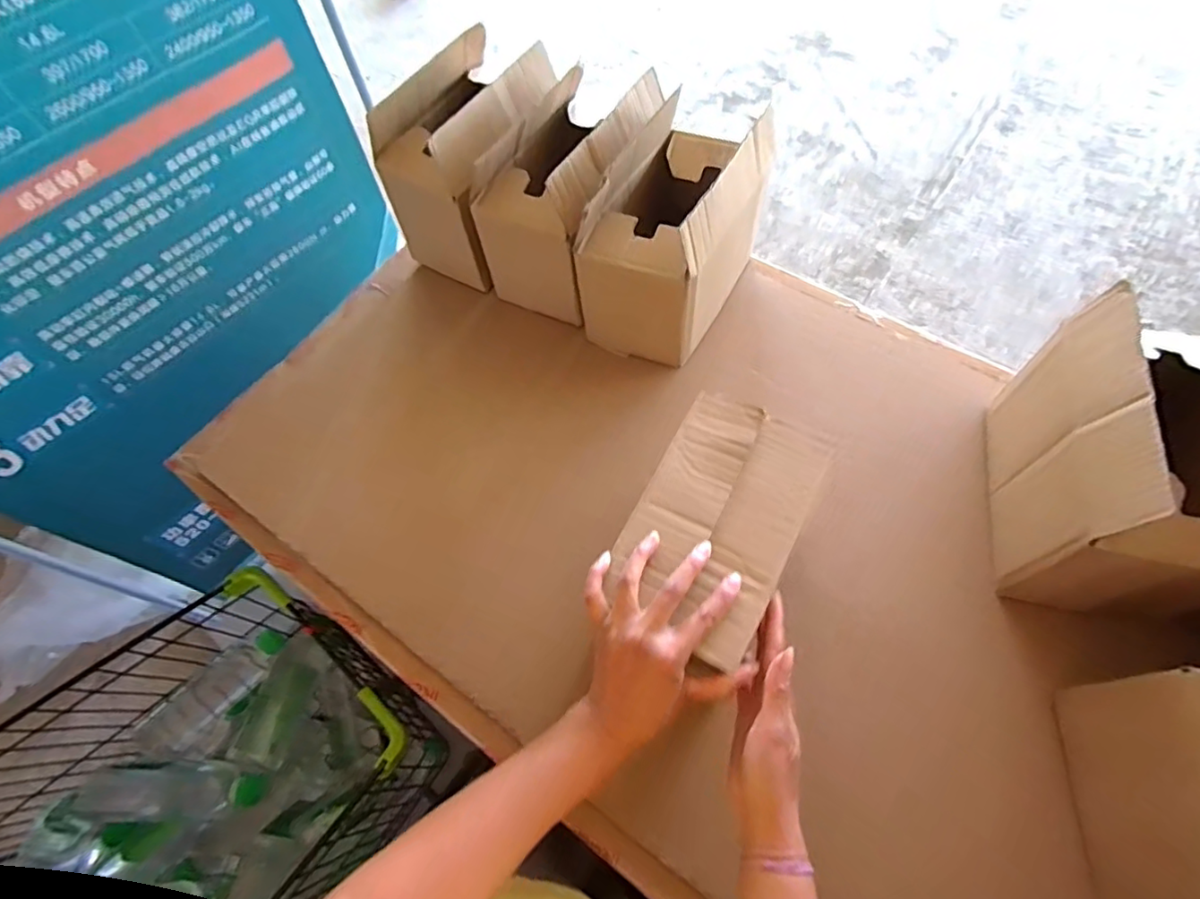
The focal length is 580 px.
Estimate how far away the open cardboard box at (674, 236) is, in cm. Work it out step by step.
Edges: (770, 108), (591, 341)
Real span ≈ 35.2 cm
Span in pixels = sqrt((770 - 591)^2 + (341 - 108)^2) = 294 px
Depth = focal length * real span / span in pixels = 580 * 35.2 / 294 = 69.4 cm
